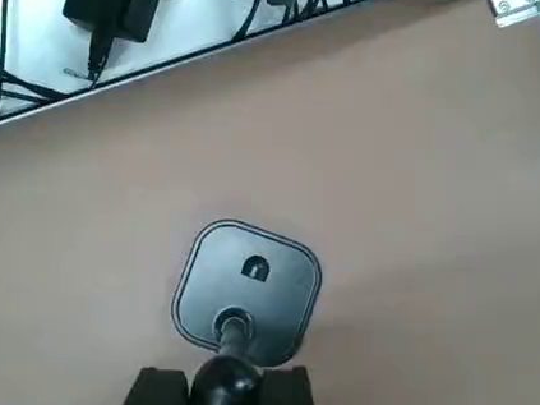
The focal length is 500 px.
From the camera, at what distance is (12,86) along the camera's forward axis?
49.9 centimetres

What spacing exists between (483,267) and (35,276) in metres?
0.44

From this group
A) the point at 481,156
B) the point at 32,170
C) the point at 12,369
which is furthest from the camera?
the point at 481,156

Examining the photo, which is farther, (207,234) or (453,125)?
(453,125)

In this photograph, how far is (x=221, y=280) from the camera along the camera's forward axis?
457 millimetres

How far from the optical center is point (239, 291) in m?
0.46

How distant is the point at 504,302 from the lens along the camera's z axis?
486mm

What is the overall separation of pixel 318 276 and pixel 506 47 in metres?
0.32

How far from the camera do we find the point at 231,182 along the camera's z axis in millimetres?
493

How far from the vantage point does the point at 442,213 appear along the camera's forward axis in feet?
1.64

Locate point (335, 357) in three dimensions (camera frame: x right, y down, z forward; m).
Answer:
(0.062, 0.148, 0.465)

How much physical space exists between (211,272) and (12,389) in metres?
0.22

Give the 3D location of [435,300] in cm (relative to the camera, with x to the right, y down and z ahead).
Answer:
(16.2, 9.7, 48.2)

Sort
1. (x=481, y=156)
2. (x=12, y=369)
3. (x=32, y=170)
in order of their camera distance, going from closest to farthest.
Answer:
1. (x=12, y=369)
2. (x=32, y=170)
3. (x=481, y=156)

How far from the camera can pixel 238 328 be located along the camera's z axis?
43.7cm

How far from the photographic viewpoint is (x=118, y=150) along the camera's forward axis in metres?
0.49

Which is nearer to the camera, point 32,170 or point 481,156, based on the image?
point 32,170

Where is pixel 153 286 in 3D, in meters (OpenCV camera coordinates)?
(-0.112, 0.081, 0.468)

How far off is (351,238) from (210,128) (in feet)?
0.59

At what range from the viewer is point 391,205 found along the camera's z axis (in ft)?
1.63

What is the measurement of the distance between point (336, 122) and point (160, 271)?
0.23 metres

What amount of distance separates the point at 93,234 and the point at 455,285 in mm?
357

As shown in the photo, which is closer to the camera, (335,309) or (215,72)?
(335,309)
